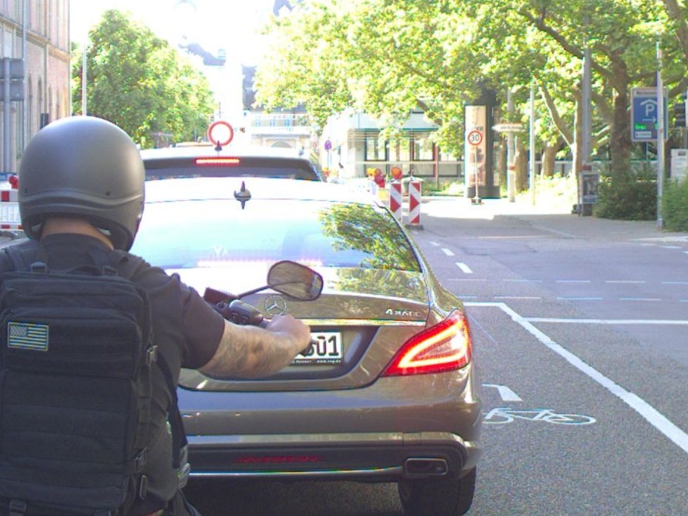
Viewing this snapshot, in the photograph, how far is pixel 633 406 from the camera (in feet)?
52.5

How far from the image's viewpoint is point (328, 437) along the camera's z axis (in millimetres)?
9593

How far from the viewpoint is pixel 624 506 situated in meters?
11.4

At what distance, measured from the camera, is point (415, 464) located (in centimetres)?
969

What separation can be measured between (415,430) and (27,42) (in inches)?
2708

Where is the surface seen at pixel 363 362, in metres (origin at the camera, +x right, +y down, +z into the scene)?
(0.07, 0.39, 9.65)

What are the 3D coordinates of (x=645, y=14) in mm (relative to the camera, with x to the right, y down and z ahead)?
(8105, -6504, 68620)

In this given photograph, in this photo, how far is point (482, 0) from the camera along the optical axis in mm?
75148

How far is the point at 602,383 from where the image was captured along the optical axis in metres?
17.7

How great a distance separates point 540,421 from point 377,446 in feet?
18.1

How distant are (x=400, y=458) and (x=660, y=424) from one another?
5660 millimetres

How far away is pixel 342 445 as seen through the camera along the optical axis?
9.58m

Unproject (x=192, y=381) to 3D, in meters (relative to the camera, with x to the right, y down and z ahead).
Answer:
(-0.31, 0.25, 5.15)

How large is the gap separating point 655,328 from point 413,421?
14.4m

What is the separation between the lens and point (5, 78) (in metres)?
64.5

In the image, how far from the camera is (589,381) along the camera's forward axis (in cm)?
1780

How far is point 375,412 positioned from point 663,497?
105 inches
